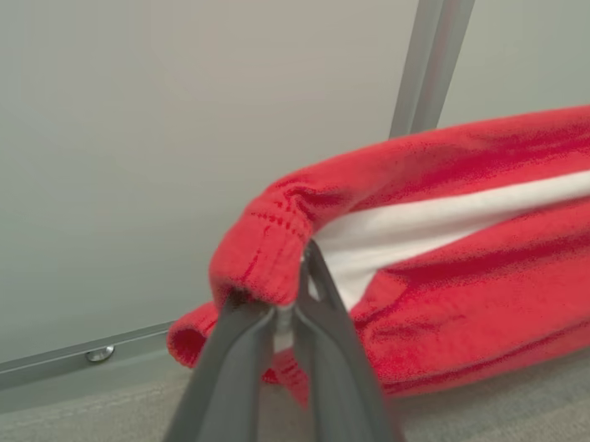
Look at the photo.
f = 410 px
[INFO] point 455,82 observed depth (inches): 17.6
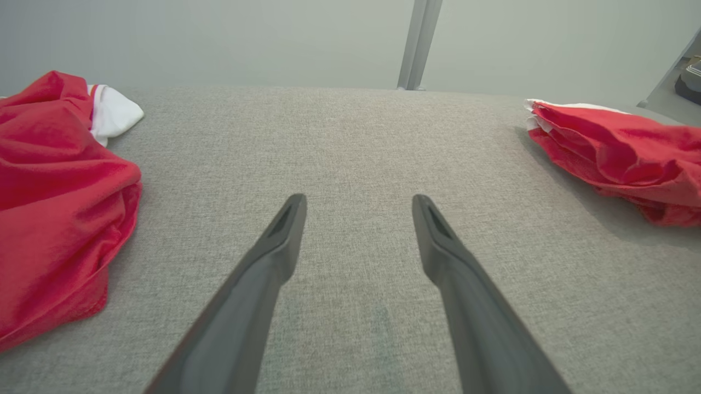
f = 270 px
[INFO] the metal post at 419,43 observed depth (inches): 25.0
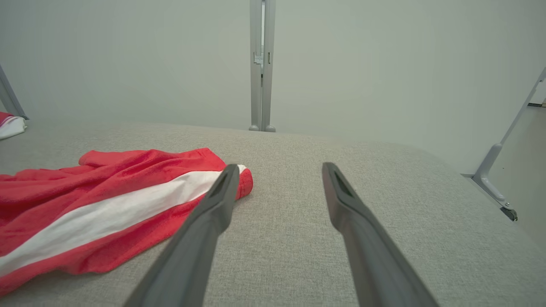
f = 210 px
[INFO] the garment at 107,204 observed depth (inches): 7.5
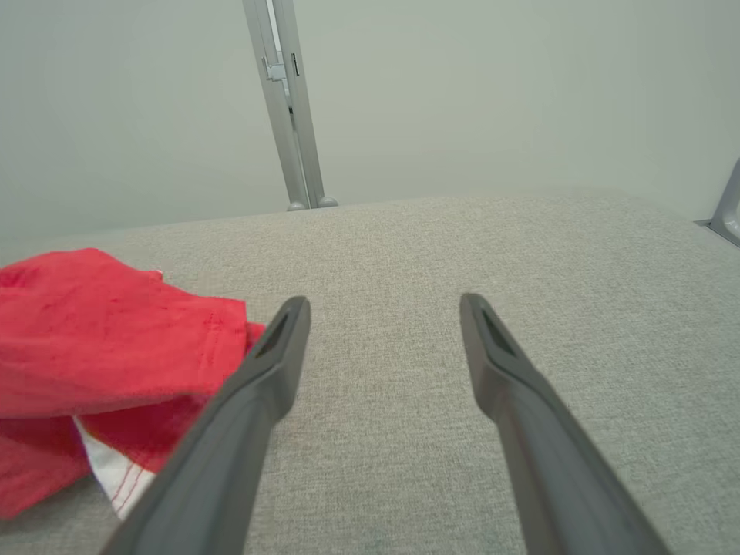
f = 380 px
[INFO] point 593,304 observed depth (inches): 10.0
